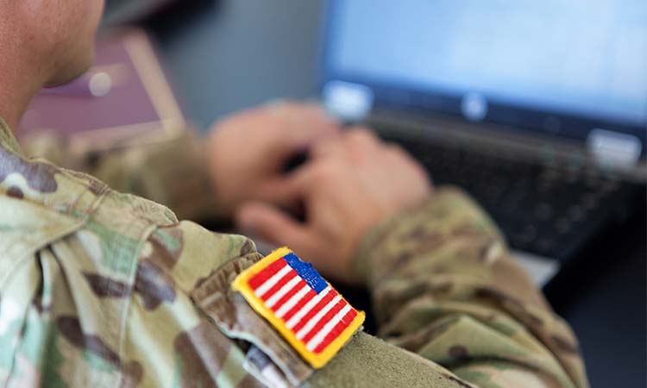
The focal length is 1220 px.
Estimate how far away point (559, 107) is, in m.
1.21
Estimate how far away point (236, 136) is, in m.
1.22
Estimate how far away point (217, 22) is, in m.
1.44
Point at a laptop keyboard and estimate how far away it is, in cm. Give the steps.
Location: (529, 197)
Edges: (387, 139), (608, 223)
Apparent size = √((608 − 387)² + (223 − 139)²) = 236 px
Physical size ≈ 21.8 cm
Depth = focal length × physical size / apparent size = 1220 × 21.8 / 236 = 112.7 cm
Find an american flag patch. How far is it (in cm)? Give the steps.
Location: (299, 304)
Edges: (254, 265), (344, 342)
Apparent size = √((344 − 254)² + (342 − 265)²) = 118 px
Physical size ≈ 7.0 cm
Depth = focal length × physical size / apparent size = 1220 × 7.0 / 118 = 72.4 cm
